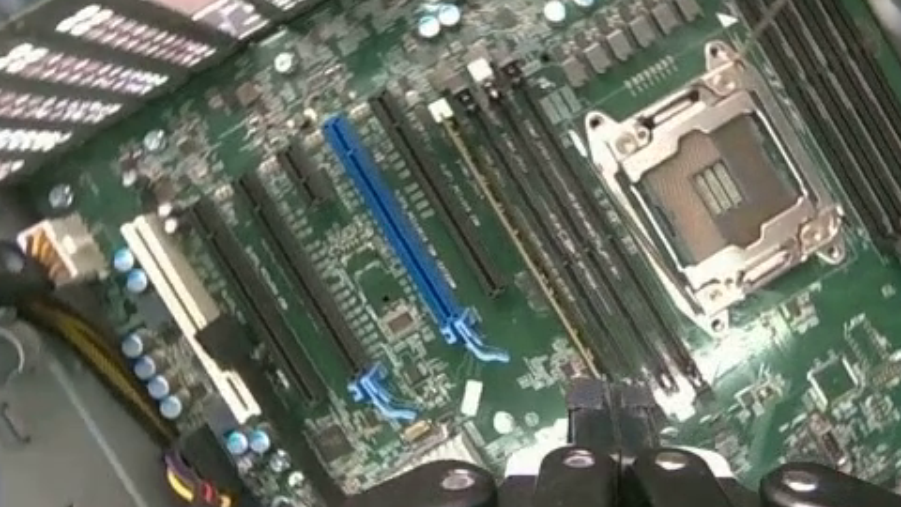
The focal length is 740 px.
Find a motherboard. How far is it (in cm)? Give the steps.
Location: (599, 128)
Endpoints: (207, 431), (885, 40)
Size in pixels = √((885 − 207)² + (431 − 40)²) = 783 px
Actual size ≈ 31.1 cm
Distance = focal length × actual size / size in pixels = 740 × 31.1 / 783 = 29.4 cm
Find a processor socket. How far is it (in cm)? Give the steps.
Location: (708, 168)
Endpoints: (665, 97), (772, 278)
Size in pixels = √((772 − 665)² + (278 − 97)²) = 210 px
Actual size ≈ 8.3 cm
Distance = focal length × actual size / size in pixels = 740 × 8.3 / 210 = 29.2 cm
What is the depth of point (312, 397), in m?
0.279
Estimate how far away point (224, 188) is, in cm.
28.6
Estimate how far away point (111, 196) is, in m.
0.284
